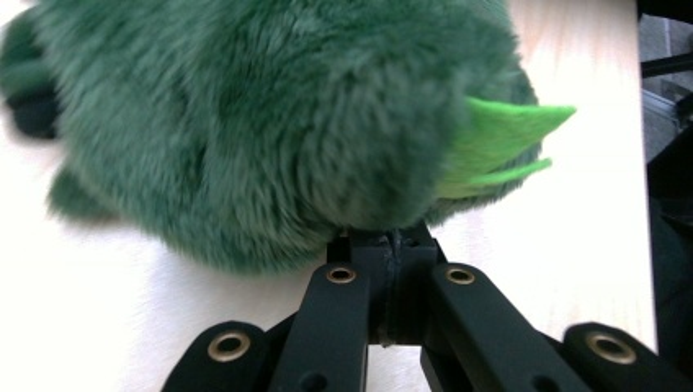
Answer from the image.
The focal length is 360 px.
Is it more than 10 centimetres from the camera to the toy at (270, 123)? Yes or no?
no
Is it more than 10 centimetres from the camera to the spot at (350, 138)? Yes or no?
no
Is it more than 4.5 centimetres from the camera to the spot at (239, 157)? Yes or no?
yes
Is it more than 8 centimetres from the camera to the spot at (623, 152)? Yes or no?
yes
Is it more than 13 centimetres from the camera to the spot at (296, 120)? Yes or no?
no
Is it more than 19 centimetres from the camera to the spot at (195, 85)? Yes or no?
no
